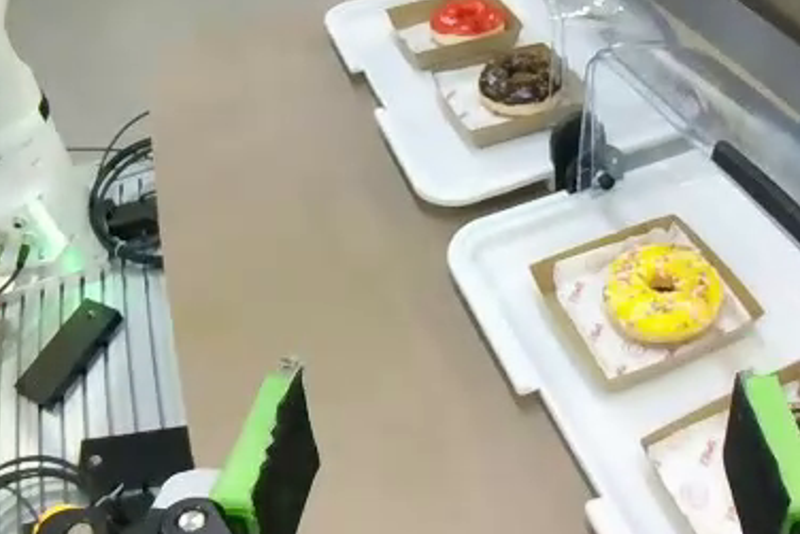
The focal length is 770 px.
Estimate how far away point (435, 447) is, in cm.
53.0
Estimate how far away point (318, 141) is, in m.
0.823
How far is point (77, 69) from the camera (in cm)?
290.5
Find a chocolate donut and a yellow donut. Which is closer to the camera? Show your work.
Chocolate donut: pixel (520, 81), depth ≈ 83.0 cm
Yellow donut: pixel (662, 292), depth ≈ 59.6 cm
Compare the depths: 59.6 < 83.0
Answer: yellow donut
